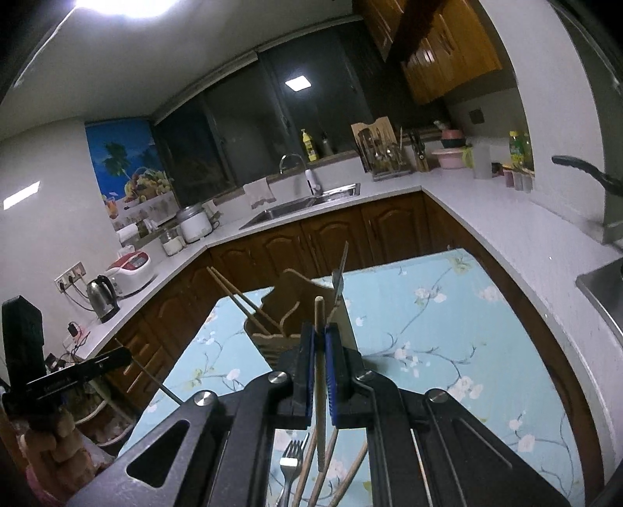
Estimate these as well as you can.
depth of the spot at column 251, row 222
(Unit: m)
1.63 m
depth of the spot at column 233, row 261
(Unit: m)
1.57 m
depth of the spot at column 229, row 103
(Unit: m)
1.70 m
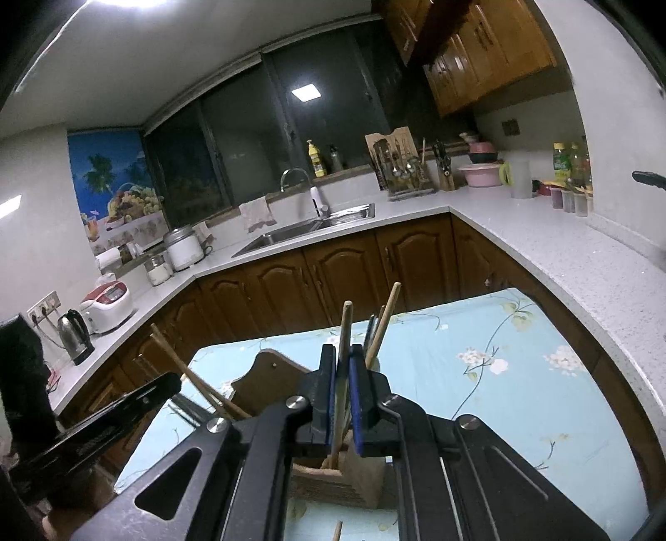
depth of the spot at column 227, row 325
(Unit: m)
1.49 m
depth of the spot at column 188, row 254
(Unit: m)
1.60 m
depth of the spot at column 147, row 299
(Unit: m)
1.23 m
